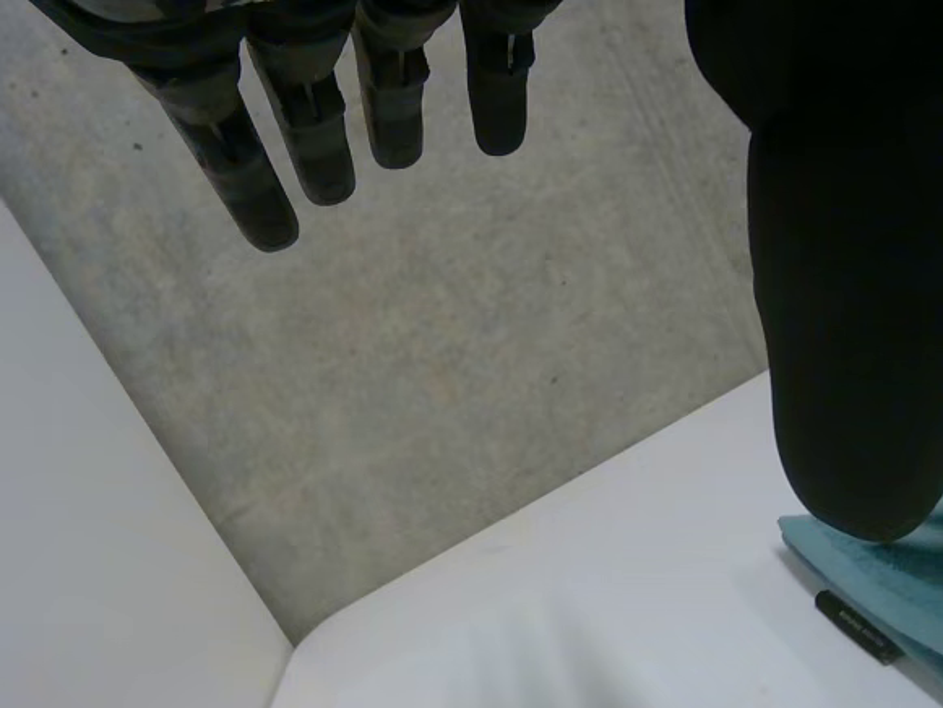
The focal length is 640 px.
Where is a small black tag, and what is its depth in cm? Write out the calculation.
Pixel: (856, 627)
Edge pixels: (816, 593), (894, 660)
Size in pixels = √((894 − 816)² + (660 − 593)²) = 103 px
Real size ≈ 4.8 cm
Distance from the camera = focal length × real size ÷ size in pixels = 640 × 4.8 ÷ 103 = 29.8 cm
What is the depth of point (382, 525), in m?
0.639
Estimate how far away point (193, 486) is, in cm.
60.8
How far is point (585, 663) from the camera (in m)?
0.378
